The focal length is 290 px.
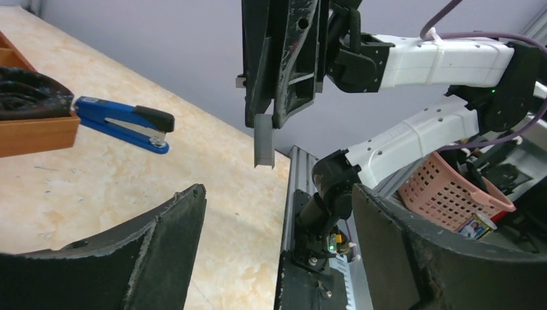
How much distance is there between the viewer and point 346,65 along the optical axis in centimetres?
31.2

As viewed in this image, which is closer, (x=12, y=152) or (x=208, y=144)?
(x=12, y=152)

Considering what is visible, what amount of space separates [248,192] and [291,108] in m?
0.335

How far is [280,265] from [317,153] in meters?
0.433

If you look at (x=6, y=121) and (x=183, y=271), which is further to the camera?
(x=6, y=121)

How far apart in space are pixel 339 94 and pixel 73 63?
1.922ft

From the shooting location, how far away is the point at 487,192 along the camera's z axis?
83.1 centimetres

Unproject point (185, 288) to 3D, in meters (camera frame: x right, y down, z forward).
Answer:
(-0.036, 0.055, 0.117)

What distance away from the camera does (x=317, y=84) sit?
0.248 m

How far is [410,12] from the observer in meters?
0.621

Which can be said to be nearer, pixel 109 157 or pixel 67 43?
pixel 109 157

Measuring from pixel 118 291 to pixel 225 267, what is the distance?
32.9 centimetres

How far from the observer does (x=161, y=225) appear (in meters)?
0.093

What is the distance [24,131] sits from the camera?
0.333 m

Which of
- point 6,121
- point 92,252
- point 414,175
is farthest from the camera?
point 414,175

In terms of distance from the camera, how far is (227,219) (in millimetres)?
447

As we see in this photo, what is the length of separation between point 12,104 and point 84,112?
0.365 feet

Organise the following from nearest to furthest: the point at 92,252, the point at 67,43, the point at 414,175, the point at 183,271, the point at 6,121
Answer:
the point at 92,252 → the point at 183,271 → the point at 6,121 → the point at 67,43 → the point at 414,175

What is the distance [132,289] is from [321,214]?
1.379 ft

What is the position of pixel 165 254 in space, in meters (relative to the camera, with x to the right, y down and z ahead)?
(-0.036, 0.033, 0.096)

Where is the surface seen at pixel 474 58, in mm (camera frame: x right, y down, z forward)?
(259, -124, 359)

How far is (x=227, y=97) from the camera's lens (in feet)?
2.477

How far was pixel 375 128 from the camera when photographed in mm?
753
